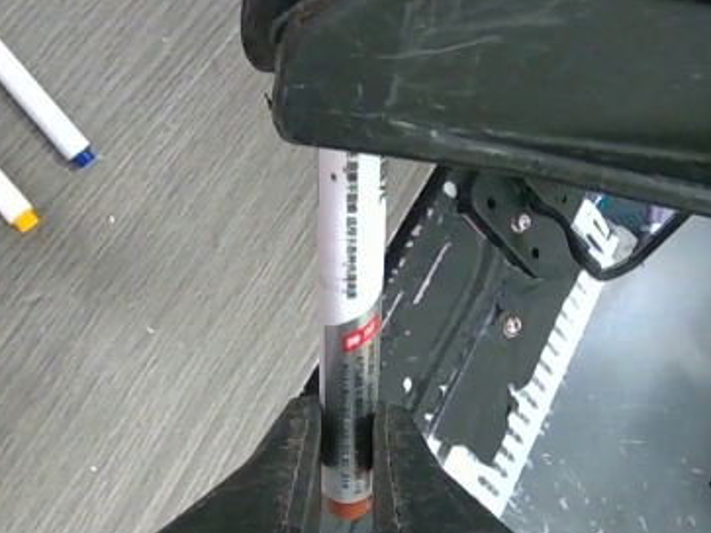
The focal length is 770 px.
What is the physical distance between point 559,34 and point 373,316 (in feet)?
0.18

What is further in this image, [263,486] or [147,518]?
[147,518]

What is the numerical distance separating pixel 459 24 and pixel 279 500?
5.9 cm

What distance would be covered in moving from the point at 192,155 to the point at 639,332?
30.4 cm

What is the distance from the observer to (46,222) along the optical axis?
0.28 meters

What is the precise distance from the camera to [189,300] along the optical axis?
0.31 meters

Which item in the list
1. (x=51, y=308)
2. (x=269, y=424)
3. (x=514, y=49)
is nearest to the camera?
(x=514, y=49)

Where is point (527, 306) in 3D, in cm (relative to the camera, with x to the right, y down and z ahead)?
(9.3, 2.2, 41.7)

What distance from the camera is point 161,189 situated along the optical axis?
305 mm

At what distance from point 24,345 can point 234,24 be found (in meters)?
0.16

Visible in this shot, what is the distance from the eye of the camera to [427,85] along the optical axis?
0.09 metres

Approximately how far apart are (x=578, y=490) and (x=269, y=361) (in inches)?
8.43

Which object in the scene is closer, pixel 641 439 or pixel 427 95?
pixel 427 95

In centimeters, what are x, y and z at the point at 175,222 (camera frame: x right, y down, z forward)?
(-7.2, -1.7, 30.7)

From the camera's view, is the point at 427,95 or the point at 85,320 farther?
the point at 85,320

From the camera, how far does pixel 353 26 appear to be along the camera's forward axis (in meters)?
0.08

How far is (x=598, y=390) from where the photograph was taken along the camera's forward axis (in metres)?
0.45

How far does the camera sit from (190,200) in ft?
1.02

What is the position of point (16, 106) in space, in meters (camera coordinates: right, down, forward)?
(-0.121, -0.056, 0.276)

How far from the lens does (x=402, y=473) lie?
10.2cm

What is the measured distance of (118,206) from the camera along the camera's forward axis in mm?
294

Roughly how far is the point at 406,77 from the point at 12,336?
0.23m

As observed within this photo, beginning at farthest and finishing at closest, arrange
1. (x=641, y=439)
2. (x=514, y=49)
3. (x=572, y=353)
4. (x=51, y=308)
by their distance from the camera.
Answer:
(x=641, y=439) > (x=572, y=353) > (x=51, y=308) > (x=514, y=49)
